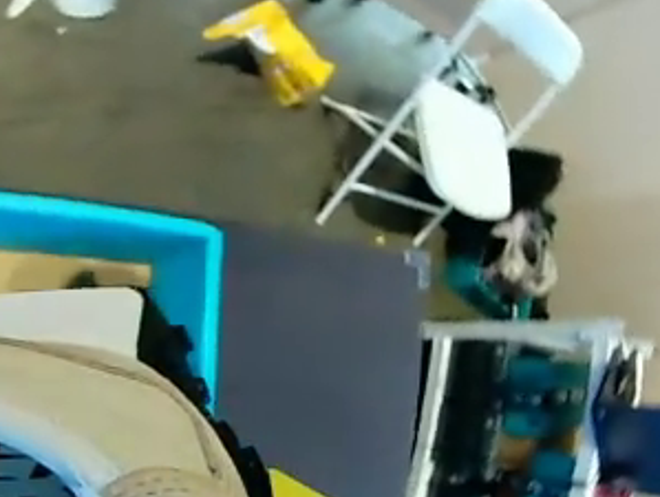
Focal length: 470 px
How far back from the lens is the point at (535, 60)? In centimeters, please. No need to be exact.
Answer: The distance from the camera to the point at (535, 60) is 115 centimeters.
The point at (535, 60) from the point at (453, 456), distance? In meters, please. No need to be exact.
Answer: The direct distance between the point at (535, 60) and the point at (453, 456) works out to 1.21 meters.
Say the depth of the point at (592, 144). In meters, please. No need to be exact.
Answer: The point at (592, 144) lies at roughly 1.83 meters from the camera.
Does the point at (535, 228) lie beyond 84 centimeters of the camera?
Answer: yes
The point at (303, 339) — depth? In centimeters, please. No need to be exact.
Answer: The distance between the lens and the point at (303, 339) is 45 centimeters.
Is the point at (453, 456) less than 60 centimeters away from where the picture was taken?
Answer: no
